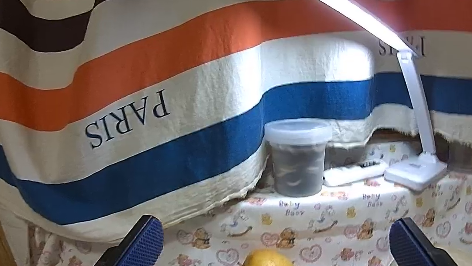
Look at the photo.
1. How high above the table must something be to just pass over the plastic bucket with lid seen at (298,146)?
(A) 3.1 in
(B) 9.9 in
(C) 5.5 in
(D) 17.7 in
(B) 9.9 in
